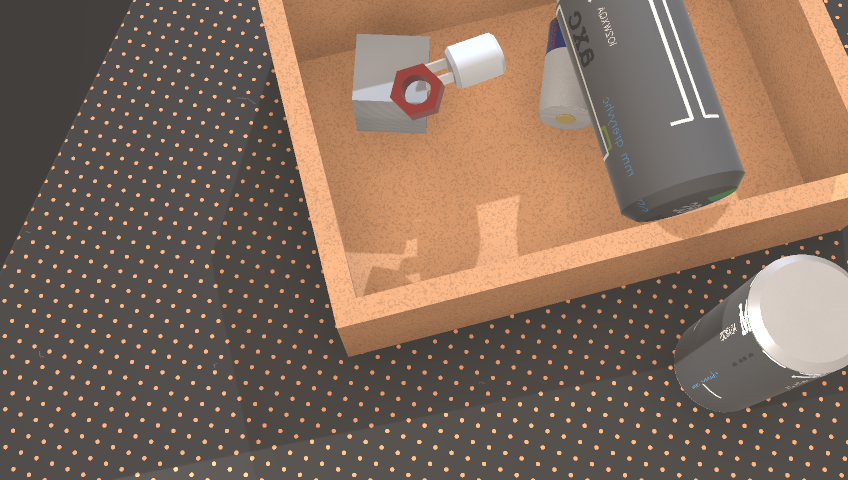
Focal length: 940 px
distance from camera to the can at (x=767, y=335) (centimeters): 40
camera-to-plug at (x=470, y=62) distance (centimeters): 52
camera range to the block at (x=381, y=78) (centimeters): 54
the plug at (x=470, y=62)–the can at (x=767, y=335) distance (centimeters): 22
camera-to-nut at (x=410, y=78) distance (centimeters): 51
the surface at (x=839, y=380) z-depth (centimeters): 53
the surface at (x=267, y=128) observed depth (centimeters): 58
